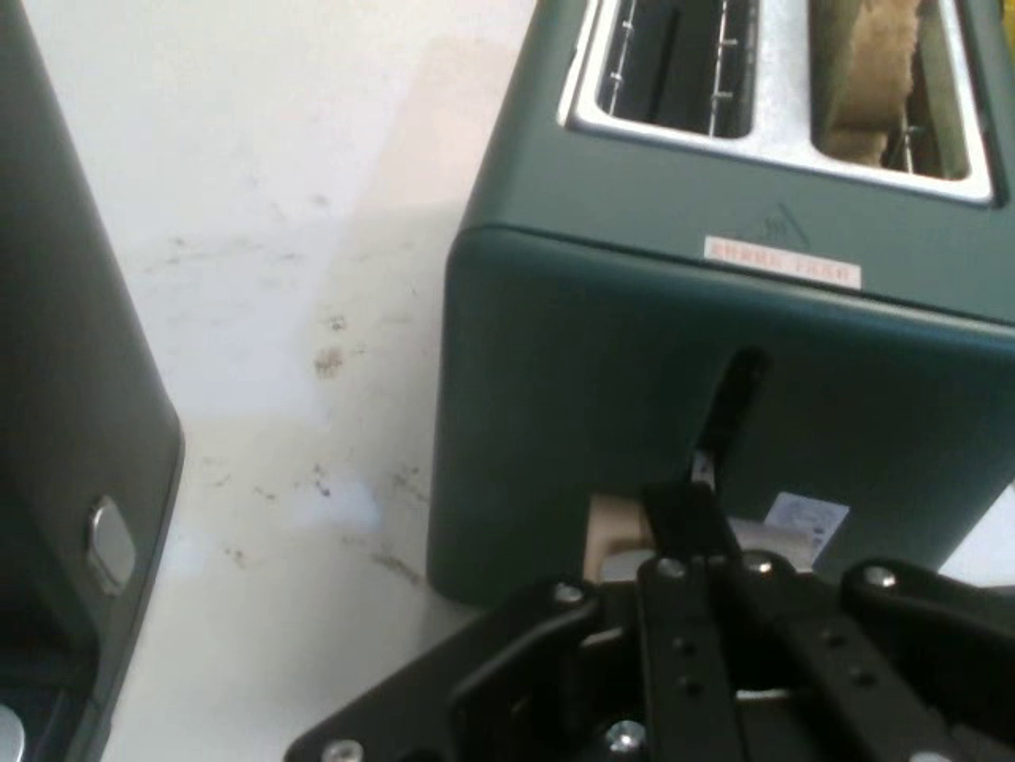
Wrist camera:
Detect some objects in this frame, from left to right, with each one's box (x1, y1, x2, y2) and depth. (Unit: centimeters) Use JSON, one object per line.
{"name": "green toaster", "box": [428, 0, 1015, 605], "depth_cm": 18.3}
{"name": "bread slice", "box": [812, 0, 921, 165], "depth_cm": 20.1}

